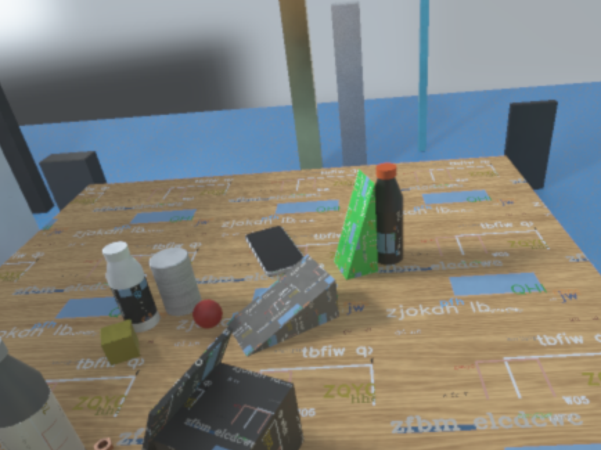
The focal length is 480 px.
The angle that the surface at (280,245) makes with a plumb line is 90 deg.
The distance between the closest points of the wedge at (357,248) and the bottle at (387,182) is 0.8cm.
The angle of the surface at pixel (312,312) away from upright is 1 deg.
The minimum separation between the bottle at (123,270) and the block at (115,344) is 1.6cm.
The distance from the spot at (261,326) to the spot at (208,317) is 7.1cm.
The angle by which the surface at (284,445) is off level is 90 deg.
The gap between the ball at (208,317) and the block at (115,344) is 7.6cm.
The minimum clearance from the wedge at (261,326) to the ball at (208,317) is 0.9cm.
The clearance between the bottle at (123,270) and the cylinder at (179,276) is 1.0cm.
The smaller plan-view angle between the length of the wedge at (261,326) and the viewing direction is 67 deg.
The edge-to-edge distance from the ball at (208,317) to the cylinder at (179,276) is 2.5cm.
